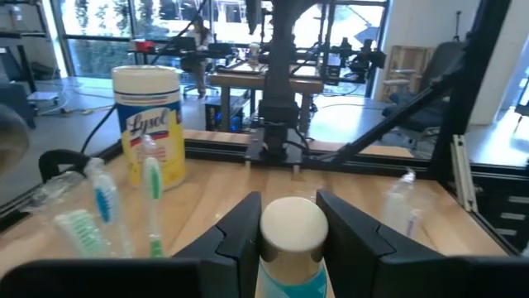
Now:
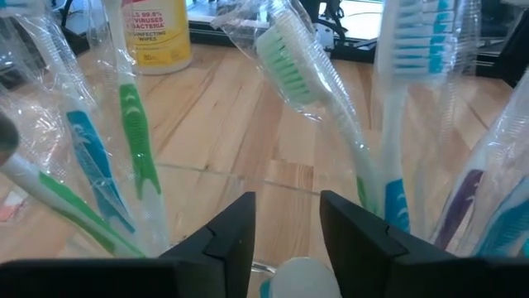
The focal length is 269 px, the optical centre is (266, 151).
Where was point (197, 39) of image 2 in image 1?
[190, 155]
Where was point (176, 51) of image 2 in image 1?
[174, 173]
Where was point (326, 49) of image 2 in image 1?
[295, 163]
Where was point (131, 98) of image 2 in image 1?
[158, 249]
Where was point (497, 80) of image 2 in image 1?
[431, 181]
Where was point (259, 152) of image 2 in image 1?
hidden
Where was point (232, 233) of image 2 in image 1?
on the gripper
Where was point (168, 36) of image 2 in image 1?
[168, 163]
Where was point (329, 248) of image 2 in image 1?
on the gripper
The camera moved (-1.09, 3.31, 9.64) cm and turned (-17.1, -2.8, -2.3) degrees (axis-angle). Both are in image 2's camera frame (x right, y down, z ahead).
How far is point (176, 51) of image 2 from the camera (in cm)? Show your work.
In image 1: (174, 173)
Lens distortion: small
Without the rotation = (174, 173) rotated by (17.1, 2.8, 2.3) degrees = (187, 88)
Parallax in y = 88 - 51 = 37 px
Pixels from centre = 88 - 151 = -63 px
Depth = (focal length · move down - pixels from centre · move ahead) / parallax = (269 · 3.31 - (-63) · 9.64) / 37 = (890.39 - (-607.32)) / 37 = 1497.71 / 37 = 40.5 cm
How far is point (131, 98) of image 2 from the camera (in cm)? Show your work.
In image 1: (158, 249)
Lens distortion: small
Without the rotation = (158, 249) rotated by (17.1, 2.8, 2.3) degrees = (177, 160)
Parallax in y = 160 - 98 = 62 px
Pixels from centre = 160 - 151 = 9 px
Depth = (focal length · move down - pixels from centre · move ahead) / parallax = (269 · 3.31 - 9 · 9.64) / 62 = (890.39 - 86.76) / 62 = 803.63 / 62 = 13.0 cm
